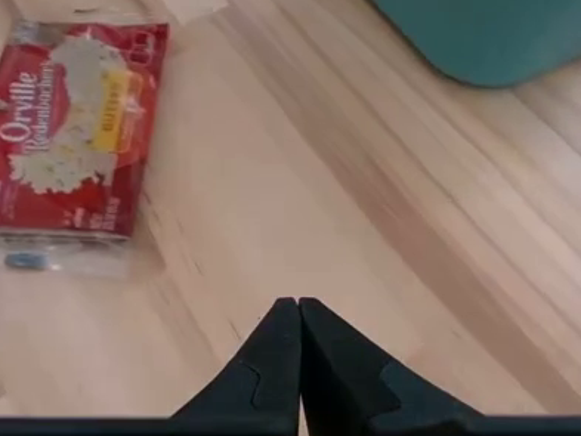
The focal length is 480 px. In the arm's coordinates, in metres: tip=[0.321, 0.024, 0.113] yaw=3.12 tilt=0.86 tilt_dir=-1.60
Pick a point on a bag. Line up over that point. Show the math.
Bag: at (61, 127)
Where the gripper would land: (277, 405)
Offset right in the picture: about -0.123 m
Offset up in the picture: about 0.148 m
Picture right, in the arm's axes = (cos(yaw), sin(yaw)) = (cos(3.12), sin(3.12)) = (-1.000, 0.022)
Picture up, in the arm's axes = (-sin(yaw), cos(yaw)) = (-0.022, -1.000)
Move = offset right * picture right + offset up * picture up = -0.123 * (-1.000, 0.022) + 0.148 * (-0.022, -1.000) = (0.120, -0.151) m
Target = tip + move = (0.321, 0.024) + (0.120, -0.151) = (0.441, -0.127) m
Length of the move = sqrt(0.120^2 + (-0.151)^2) = 0.193 m
Lined up before moving (within 0.02 m)? 0.193 >= 0.02, so no
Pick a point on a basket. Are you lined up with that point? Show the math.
Basket: at (513, 24)
Where the gripper would land: (277, 405)
Offset right in the picture: about 0.133 m
Offset up in the picture: about 0.195 m
Picture right, in the arm's axes = (cos(yaw), sin(yaw)) = (cos(3.12), sin(3.12)) = (-1.000, 0.022)
Picture up, in the arm's axes = (-sin(yaw), cos(yaw)) = (-0.022, -1.000)
Move = offset right * picture right + offset up * picture up = 0.133 * (-1.000, 0.022) + 0.195 * (-0.022, -1.000) = (-0.137, -0.192) m
Target = tip + move = (0.321, 0.024) + (-0.137, -0.192) = (0.184, -0.168) m
Length of the move = sqrt((-0.137)^2 + (-0.192)^2) = 0.236 m
Lined up (within 0.02 m)? 0.236 >= 0.02, so no
